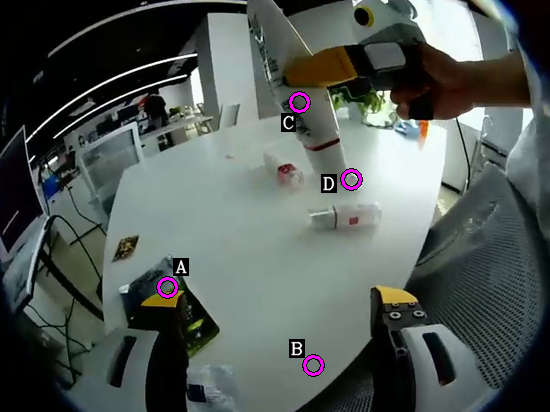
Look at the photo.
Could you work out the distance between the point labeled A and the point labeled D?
382 millimetres

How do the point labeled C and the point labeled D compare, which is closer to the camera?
the point labeled C

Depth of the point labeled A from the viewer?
208 millimetres

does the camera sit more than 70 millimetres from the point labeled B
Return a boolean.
true

